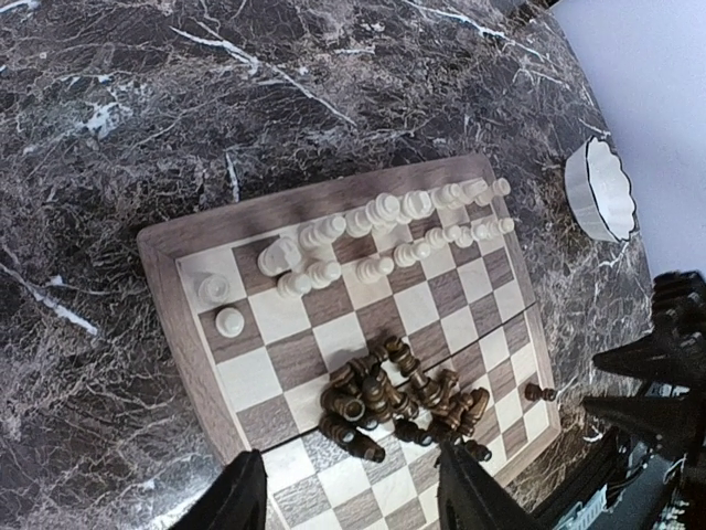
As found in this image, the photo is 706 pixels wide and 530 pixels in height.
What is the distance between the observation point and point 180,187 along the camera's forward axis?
0.748 feet

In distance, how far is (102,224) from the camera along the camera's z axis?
204 millimetres

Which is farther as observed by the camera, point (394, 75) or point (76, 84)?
point (394, 75)

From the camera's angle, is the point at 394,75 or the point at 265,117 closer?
the point at 265,117

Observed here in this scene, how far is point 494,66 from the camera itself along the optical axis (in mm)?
389

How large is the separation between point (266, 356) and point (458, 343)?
0.142 meters

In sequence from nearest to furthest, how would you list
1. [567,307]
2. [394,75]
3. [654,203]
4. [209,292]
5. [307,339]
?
[209,292]
[307,339]
[394,75]
[567,307]
[654,203]

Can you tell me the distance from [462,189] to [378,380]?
0.481 ft

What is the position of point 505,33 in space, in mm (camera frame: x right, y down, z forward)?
(222, -318, 419)

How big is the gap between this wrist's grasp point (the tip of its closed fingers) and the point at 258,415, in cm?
12.7

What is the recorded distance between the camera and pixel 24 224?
0.592 ft

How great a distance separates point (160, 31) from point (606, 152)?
0.529 m

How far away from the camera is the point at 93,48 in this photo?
0.682 feet

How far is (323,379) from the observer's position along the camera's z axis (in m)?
0.223

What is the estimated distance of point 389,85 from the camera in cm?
31.3

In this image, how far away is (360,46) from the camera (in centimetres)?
30.6

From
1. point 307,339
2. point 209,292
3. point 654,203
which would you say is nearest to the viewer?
point 209,292

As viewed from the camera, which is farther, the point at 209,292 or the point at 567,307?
the point at 567,307

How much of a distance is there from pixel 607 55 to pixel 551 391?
0.646 m

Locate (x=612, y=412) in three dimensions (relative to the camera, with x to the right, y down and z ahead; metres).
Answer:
(0.166, 0.090, 0.181)

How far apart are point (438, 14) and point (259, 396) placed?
42.9cm

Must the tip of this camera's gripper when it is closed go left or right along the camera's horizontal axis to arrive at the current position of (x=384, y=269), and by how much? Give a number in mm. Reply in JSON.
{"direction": "right", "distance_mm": 22}

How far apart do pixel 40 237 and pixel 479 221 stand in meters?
0.323

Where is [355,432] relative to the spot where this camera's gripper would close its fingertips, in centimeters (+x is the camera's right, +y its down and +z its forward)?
(0.5, 4.3, 11.5)

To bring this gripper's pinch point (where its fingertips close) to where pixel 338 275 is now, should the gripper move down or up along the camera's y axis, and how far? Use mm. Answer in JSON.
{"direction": "up", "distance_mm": 49}

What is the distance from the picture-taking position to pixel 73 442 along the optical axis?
176mm

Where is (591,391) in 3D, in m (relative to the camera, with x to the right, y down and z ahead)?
(0.310, 0.156, 0.385)
